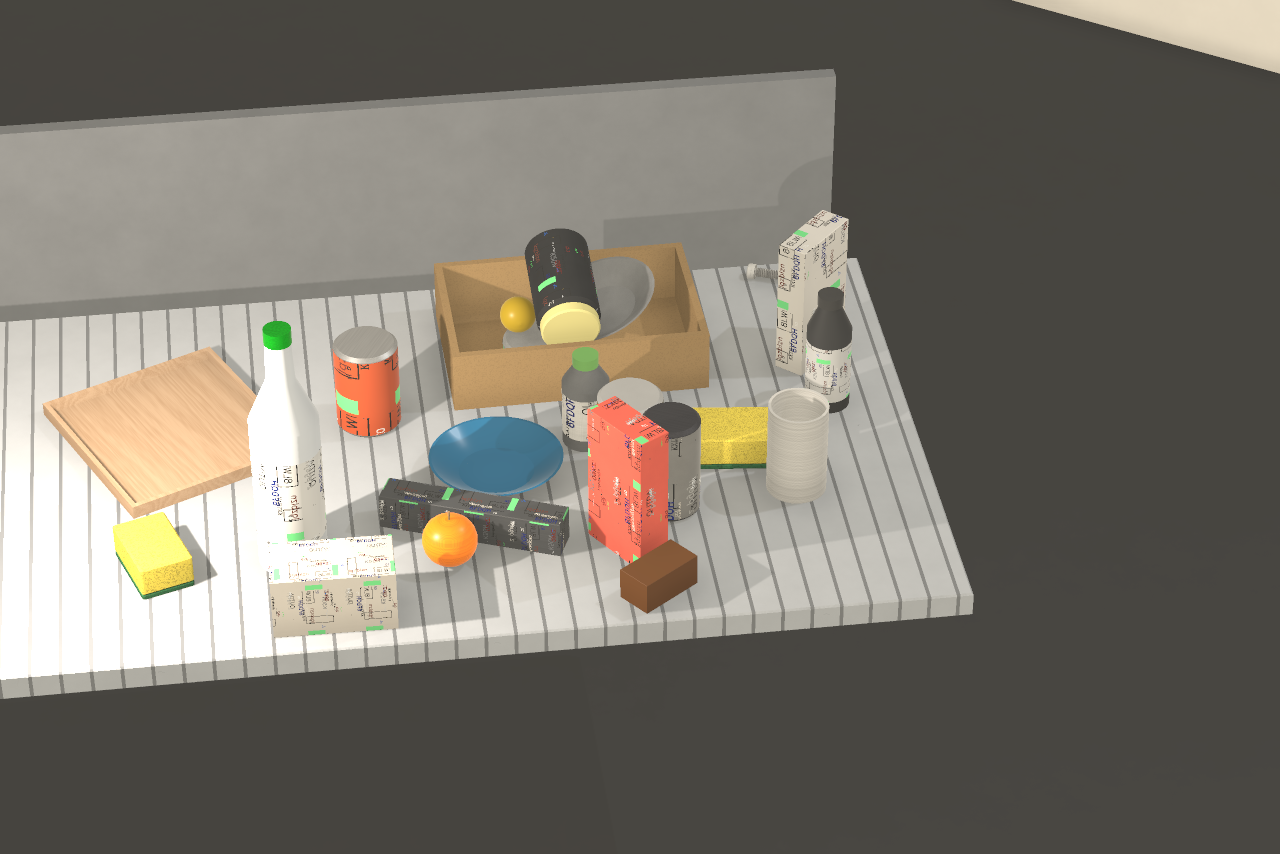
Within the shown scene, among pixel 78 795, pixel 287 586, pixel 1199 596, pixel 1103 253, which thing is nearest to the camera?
pixel 287 586

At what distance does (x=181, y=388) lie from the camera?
3987 mm

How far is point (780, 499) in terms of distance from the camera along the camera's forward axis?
3815mm

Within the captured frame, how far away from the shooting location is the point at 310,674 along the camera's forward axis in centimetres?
469.6

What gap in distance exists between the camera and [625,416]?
3.654 metres

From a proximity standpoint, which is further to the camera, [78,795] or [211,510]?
[78,795]

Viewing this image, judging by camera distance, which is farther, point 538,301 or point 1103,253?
point 1103,253

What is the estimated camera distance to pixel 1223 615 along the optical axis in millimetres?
4801

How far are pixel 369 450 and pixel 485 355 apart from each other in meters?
0.173

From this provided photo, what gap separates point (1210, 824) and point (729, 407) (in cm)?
101.0

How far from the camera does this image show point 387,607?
361.3cm

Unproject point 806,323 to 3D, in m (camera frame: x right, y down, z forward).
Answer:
(0.194, -0.121, 3.976)

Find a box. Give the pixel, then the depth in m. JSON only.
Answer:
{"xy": [627, 479], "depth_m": 3.658}

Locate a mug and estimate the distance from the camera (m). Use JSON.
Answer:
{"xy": [797, 445], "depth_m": 3.764}

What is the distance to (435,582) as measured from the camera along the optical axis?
3696 mm

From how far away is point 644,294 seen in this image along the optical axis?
400.8 cm

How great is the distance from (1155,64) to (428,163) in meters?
2.135

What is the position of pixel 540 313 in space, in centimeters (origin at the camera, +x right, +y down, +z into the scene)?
(-11.5, -13.1, 394.0)

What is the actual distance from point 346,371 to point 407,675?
0.927 metres
